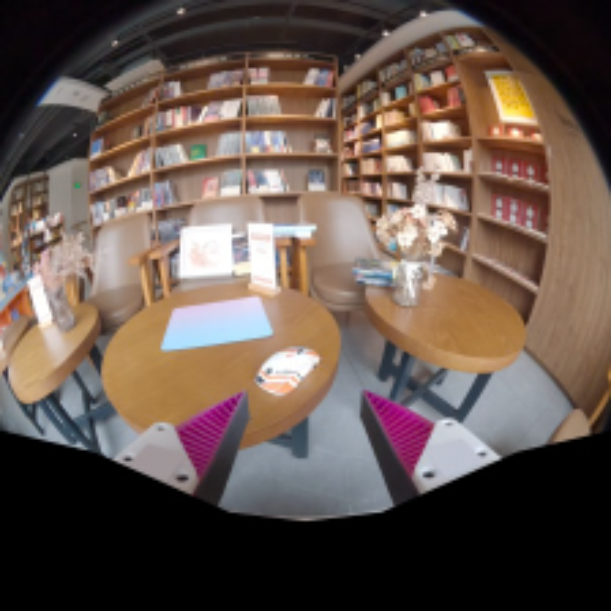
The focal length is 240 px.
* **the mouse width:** 6.5 cm.
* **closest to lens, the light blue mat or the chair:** The light blue mat.
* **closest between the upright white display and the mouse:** The mouse.
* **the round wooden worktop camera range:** 35.8 cm.
